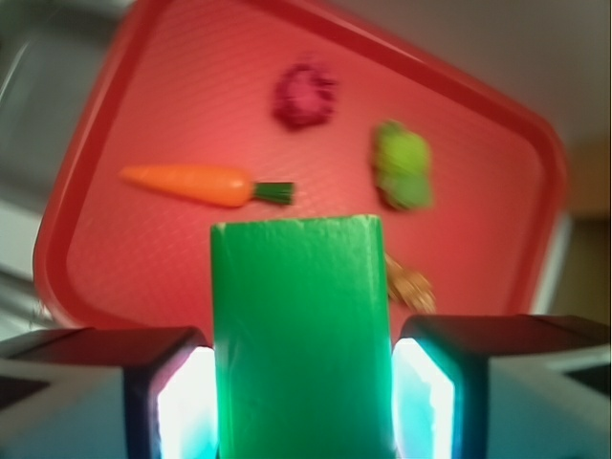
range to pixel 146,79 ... 24.1 cm
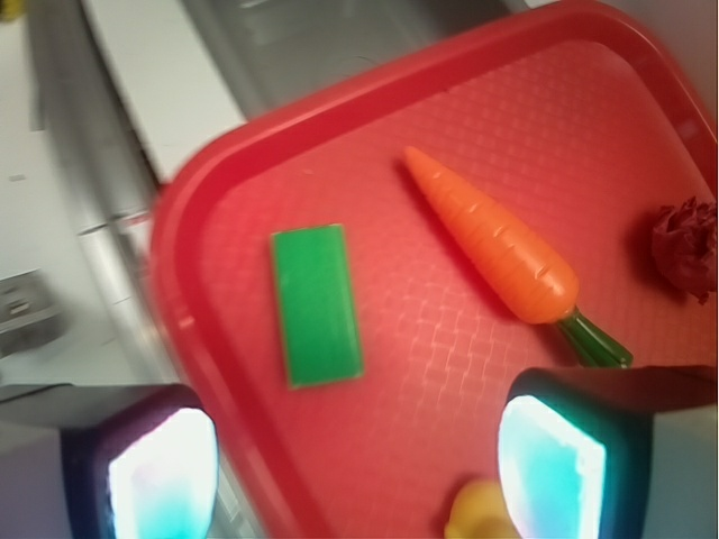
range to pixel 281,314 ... 14.7 cm
